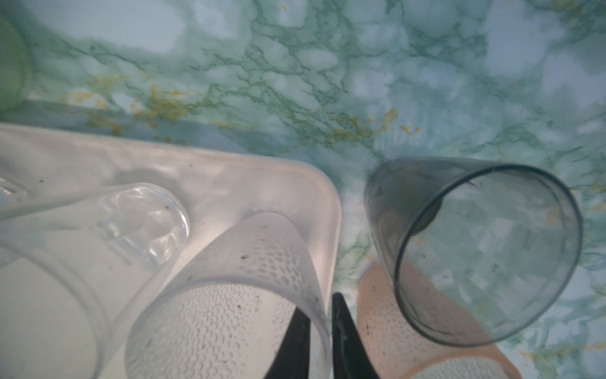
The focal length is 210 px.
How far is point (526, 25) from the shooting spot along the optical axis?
0.132 m

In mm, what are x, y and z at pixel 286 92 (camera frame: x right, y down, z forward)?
(-20, -53, 132)

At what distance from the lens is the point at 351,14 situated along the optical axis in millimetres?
124

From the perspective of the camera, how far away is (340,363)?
64 mm

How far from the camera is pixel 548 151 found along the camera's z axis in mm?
155

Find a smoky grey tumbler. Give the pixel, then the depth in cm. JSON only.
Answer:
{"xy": [475, 256], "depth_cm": 12.1}

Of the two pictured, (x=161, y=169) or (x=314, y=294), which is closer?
(x=314, y=294)

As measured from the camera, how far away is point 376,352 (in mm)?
111

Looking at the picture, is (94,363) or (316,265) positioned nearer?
(94,363)

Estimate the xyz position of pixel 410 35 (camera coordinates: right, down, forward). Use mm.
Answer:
(55, -84, 129)

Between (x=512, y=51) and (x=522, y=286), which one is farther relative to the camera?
(x=512, y=51)

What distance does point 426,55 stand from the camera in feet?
0.434

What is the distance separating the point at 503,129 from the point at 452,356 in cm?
14.0

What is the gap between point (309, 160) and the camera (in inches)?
5.63

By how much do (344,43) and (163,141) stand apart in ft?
0.411

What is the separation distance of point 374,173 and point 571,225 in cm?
9.0

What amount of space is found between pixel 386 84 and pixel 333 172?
0.205 ft

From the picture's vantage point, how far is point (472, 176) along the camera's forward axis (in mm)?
71
